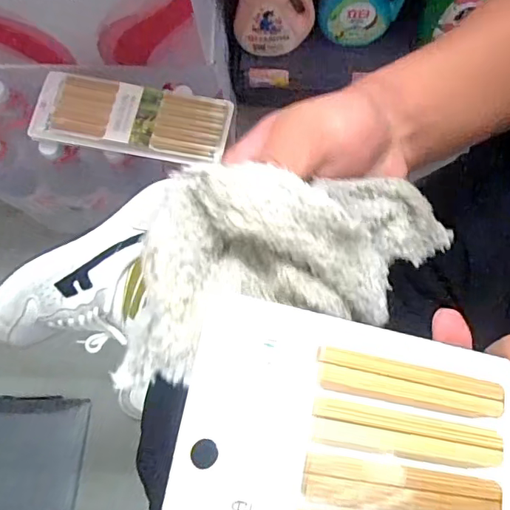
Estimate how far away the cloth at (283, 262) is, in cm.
23.0
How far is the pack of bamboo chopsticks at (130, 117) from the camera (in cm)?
72.2
